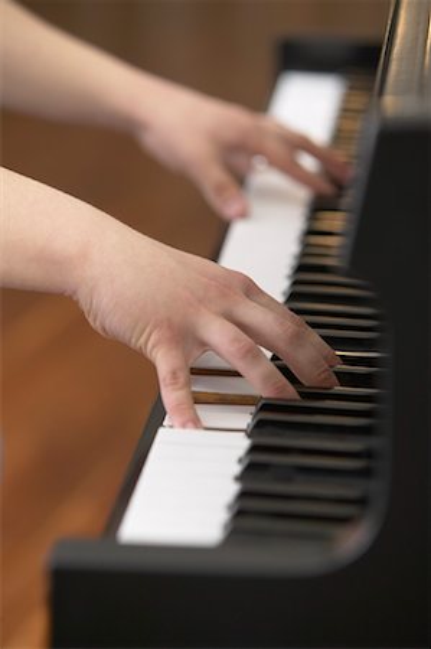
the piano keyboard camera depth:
1.5 m
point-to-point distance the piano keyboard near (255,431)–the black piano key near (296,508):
0.1 m
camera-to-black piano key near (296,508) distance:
1.3 m
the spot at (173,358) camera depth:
1.5 m
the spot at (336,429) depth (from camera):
1.4 m
